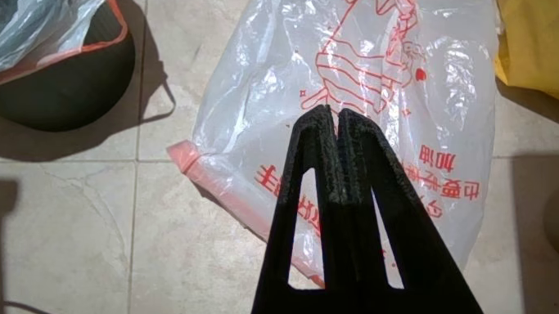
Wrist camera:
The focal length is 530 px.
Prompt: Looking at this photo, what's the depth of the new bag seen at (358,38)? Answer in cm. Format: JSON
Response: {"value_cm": 62.5}

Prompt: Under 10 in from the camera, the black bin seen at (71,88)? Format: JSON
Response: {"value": false}

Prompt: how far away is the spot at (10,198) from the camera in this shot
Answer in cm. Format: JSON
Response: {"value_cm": 68.2}

